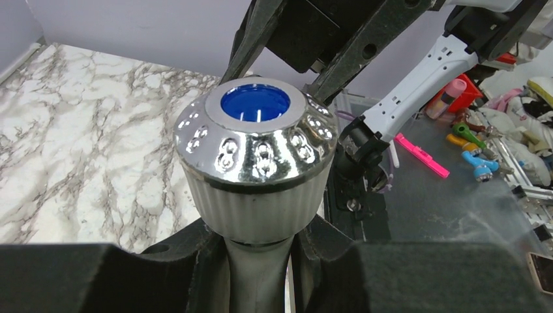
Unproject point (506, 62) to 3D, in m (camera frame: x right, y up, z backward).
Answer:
(0.983, 0.421, -1.207)

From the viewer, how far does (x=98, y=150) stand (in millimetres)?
543

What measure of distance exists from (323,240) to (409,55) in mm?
814

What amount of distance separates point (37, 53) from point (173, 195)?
1.740 ft

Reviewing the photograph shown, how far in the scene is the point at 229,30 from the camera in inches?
28.24

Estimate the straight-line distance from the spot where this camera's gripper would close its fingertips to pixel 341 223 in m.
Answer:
0.446

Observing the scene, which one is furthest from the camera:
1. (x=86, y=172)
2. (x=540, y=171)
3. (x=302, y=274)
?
(x=540, y=171)

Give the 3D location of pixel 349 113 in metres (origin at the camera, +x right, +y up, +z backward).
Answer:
(0.195, 0.128, -0.787)

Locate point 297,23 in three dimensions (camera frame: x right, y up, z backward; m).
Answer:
(0.013, 0.095, -0.197)

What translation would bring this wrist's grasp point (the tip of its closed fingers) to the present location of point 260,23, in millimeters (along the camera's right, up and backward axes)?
(-4, 98, -13)

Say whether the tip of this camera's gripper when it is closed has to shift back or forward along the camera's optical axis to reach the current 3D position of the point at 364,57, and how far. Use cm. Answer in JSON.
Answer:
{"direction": "forward", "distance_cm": 2.1}

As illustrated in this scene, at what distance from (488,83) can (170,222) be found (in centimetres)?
301.2

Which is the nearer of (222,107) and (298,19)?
(222,107)

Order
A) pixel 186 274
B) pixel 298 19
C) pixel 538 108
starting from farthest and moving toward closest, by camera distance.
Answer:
pixel 538 108, pixel 298 19, pixel 186 274

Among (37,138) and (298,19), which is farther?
(37,138)

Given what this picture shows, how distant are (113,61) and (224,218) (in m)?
0.812

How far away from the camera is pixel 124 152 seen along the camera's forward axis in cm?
55.5

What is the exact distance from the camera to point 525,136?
6.102ft

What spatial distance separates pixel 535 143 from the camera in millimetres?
1800

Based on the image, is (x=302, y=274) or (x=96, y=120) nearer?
(x=302, y=274)

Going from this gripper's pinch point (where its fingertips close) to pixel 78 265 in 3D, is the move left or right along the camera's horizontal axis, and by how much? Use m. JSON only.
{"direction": "left", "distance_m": 0.017}

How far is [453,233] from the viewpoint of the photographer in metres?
0.604

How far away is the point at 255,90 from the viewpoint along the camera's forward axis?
0.067m

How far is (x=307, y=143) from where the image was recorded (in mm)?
59

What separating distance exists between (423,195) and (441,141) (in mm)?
230

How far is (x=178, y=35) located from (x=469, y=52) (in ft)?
2.138

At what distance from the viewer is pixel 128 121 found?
60.4 centimetres
